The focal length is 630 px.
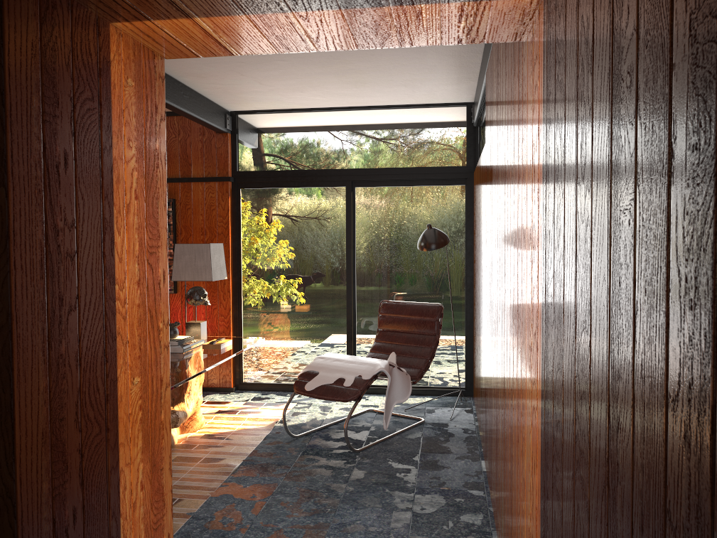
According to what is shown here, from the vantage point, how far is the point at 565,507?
1.23 metres

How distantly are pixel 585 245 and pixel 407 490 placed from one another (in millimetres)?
2724

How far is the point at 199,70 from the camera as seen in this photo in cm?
440

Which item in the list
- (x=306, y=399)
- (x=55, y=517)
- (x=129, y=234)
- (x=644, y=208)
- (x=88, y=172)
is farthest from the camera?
(x=306, y=399)

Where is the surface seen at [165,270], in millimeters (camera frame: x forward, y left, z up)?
(2006, 613, -4)

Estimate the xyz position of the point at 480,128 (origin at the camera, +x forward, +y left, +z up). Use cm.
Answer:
(513, -99, 115)

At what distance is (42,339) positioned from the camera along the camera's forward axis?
1.39 m

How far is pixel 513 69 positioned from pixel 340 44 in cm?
69

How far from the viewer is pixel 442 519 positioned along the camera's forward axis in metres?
3.11

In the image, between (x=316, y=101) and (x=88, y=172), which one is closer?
(x=88, y=172)

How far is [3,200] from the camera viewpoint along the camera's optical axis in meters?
1.28

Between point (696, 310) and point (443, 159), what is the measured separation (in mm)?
5062

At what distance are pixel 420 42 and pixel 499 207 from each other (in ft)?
3.61

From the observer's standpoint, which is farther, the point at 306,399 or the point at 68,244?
the point at 306,399

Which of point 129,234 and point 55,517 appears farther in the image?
point 129,234

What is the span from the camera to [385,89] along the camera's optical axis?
500cm

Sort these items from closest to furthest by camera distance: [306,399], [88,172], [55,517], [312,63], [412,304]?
[55,517]
[88,172]
[312,63]
[412,304]
[306,399]

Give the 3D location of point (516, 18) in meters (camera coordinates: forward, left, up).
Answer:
(1.65, -0.41, 0.66)

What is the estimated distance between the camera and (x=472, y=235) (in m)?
5.51

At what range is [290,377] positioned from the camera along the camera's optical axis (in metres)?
5.80

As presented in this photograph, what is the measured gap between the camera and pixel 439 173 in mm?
5513

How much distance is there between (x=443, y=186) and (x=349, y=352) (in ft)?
5.62

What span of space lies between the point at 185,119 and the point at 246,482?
350 cm
